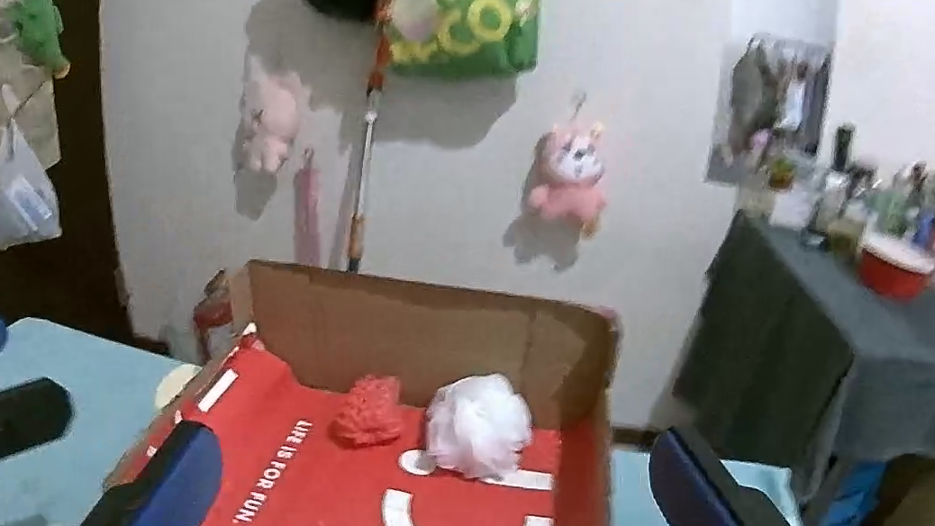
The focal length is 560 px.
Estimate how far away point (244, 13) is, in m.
1.290
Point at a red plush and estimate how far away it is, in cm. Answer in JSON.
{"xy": [369, 416], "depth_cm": 46.7}
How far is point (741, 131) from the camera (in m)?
1.130
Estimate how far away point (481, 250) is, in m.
1.405
